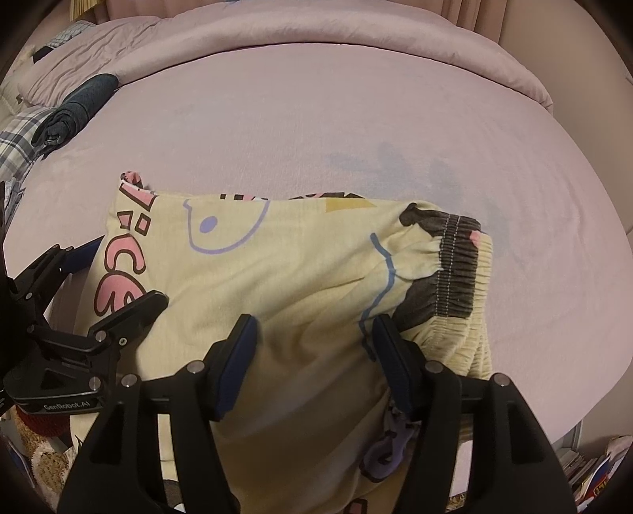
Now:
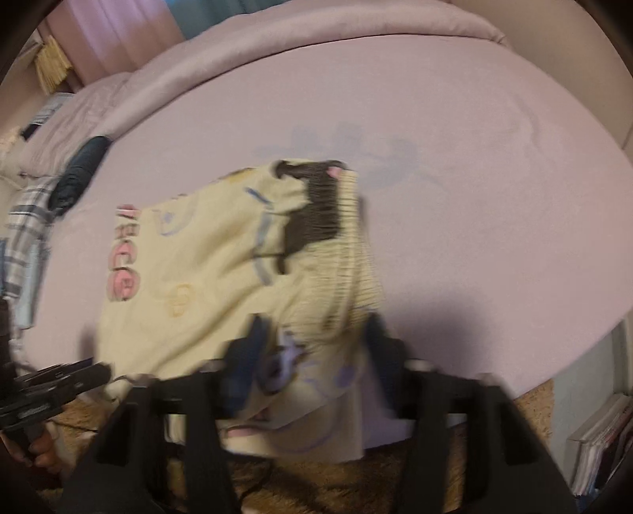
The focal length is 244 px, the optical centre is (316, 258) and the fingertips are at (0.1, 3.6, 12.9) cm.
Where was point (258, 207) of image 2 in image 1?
[372, 258]
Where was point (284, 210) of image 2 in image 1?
[408, 271]
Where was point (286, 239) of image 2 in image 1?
[407, 308]
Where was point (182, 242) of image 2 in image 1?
[232, 274]
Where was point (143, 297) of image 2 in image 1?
[158, 335]
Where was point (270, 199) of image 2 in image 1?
[387, 250]
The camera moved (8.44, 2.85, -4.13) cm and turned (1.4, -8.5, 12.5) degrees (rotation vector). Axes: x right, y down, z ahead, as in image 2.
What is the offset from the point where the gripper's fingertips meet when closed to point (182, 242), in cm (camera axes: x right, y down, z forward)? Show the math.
Match in image 1: (232, 274)
Lens distortion: too large to triangulate
Depth ≈ 16.4 cm
Right of the camera ≈ -10.1 cm
Down from the camera ≈ -1.2 cm
From the fingertips = (right, down, depth) − fingertips = (-10.1, -1.2, 16.4) − (0.1, 3.6, 12.9) = (-10.2, -4.8, 3.5) cm
If I closed now, would that point be between the fingertips? no
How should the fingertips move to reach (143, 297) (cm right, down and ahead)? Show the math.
Match in image 1: (158, 335)
Lens distortion: too large to triangulate
Depth ≈ 15.4 cm
Right of the camera ≈ -13.6 cm
Down from the camera ≈ 3.1 cm
From the fingertips = (right, down, depth) − fingertips = (-13.6, 3.1, 15.4) − (0.1, 3.6, 12.9) = (-13.7, -0.5, 2.5) cm
If I closed now, would that point be between the fingertips? no
